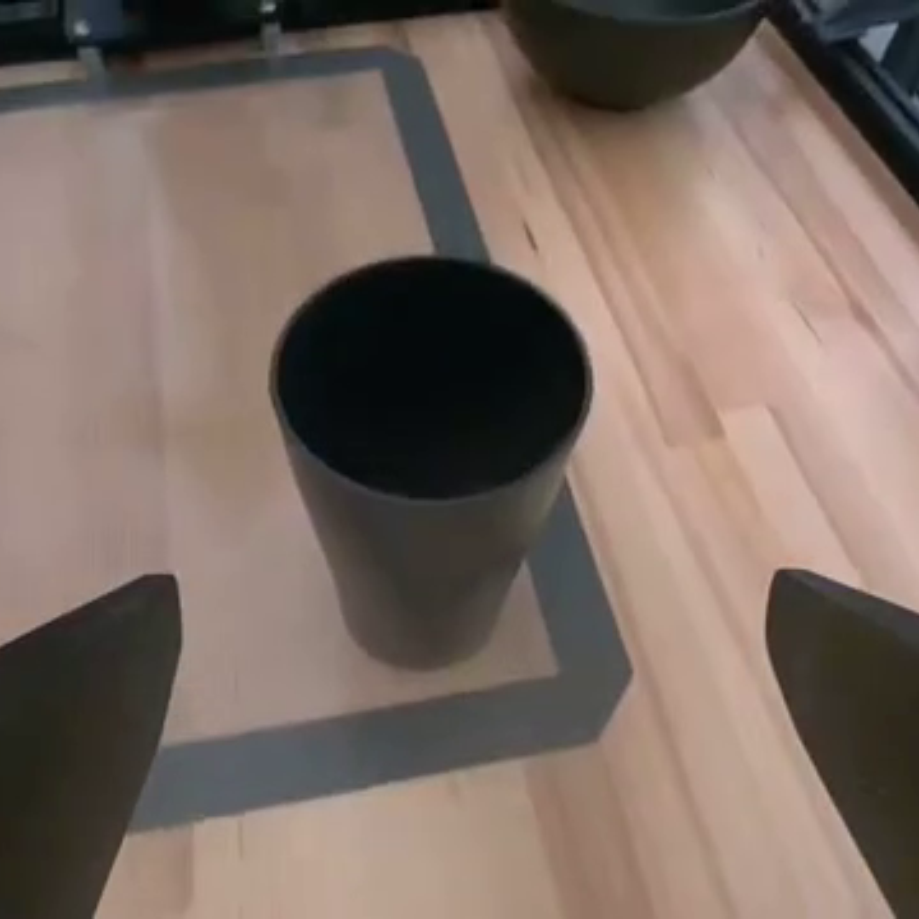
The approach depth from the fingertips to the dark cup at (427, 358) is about 5.5 inches.
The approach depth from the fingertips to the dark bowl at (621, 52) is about 14.0 inches.
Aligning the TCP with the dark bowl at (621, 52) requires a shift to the right.
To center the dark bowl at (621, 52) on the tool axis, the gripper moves 3.8 inches right and 4.1 inches up.
